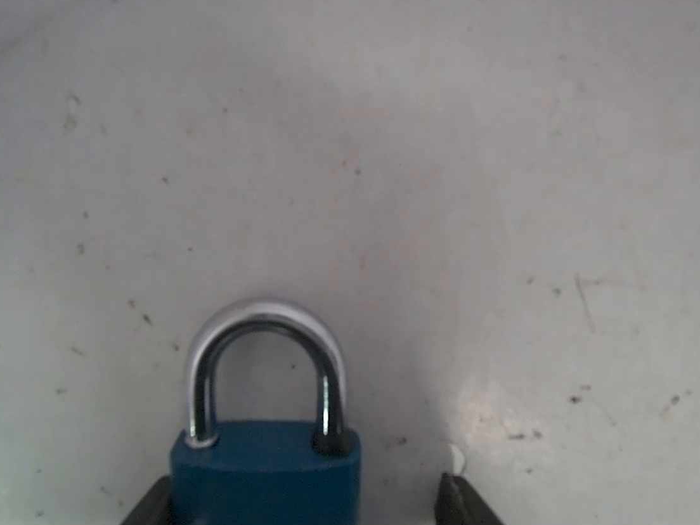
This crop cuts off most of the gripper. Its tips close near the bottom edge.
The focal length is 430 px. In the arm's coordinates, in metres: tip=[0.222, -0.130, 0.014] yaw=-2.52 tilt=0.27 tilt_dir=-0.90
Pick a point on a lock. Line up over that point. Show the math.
Lock: pixel (262, 477)
Where the gripper would land: (314, 507)
Gap right in the picture ≈ -0.009 m
Gap up in the picture ≈ 0.016 m
Picture right, in the arm's axes = (cos(yaw), sin(yaw)) = (cos(-2.52), sin(-2.52)) = (-0.813, -0.582)
Picture up, in the arm's axes = (-sin(yaw), cos(yaw)) = (0.582, -0.813)
Move = gap right * picture right + gap up * picture up = -0.009 * (-0.813, -0.582) + 0.016 * (0.582, -0.813) = (0.017, -0.008) m
Goal = tip + move = (0.222, -0.130) + (0.017, -0.008) = (0.239, -0.138) m
Distance to move = sqrt(0.017^2 + (-0.008)^2) = 0.019 m
Already lined up (within 0.02 m)? 0.019 < 0.02, so yes
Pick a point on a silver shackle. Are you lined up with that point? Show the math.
Silver shackle: pixel (279, 316)
Where the gripper would land: (314, 507)
Gap right in the picture ≈ -0.006 m
Gap up in the picture ≈ 0.041 m
Picture right, in the arm's axes = (cos(yaw), sin(yaw)) = (cos(-2.52), sin(-2.52)) = (-0.813, -0.582)
Picture up, in the arm's axes = (-sin(yaw), cos(yaw)) = (0.582, -0.813)
Move = gap right * picture right + gap up * picture up = -0.006 * (-0.813, -0.582) + 0.041 * (0.582, -0.813) = (0.029, -0.030) m
Goal = tip + move = (0.222, -0.130) + (0.029, -0.030) = (0.251, -0.160) m
Distance to move = sqrt(0.029^2 + (-0.030)^2) = 0.042 m
Lined up (within 0.02 m)? 0.042 >= 0.02, so no
